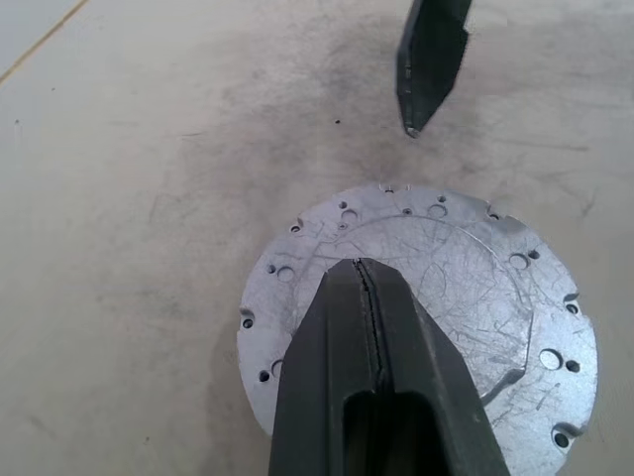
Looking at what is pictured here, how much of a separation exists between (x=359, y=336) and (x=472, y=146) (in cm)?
12.4

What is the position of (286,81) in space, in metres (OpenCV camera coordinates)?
(-0.013, -0.077, 0.191)

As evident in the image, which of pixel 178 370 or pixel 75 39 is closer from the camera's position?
pixel 178 370

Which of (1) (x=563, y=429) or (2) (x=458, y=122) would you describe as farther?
(2) (x=458, y=122)

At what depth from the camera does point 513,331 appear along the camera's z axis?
0.096 metres

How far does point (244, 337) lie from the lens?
10.3 cm

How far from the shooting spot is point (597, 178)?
0.148m

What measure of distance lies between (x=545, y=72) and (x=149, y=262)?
0.192 m

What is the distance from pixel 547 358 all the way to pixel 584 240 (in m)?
0.064

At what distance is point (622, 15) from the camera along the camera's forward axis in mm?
198

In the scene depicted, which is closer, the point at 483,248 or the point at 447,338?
the point at 447,338

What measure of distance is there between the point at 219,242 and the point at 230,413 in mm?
58

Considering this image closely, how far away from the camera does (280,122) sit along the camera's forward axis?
17.5cm

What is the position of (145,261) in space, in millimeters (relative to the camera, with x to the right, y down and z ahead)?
(-62, 8, 143)

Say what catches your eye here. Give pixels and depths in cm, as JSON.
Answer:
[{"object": "lid", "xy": [427, 288], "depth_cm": 10.4}]

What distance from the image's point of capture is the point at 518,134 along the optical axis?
16.2 centimetres

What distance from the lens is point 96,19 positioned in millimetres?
230

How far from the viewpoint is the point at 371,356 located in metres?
0.062
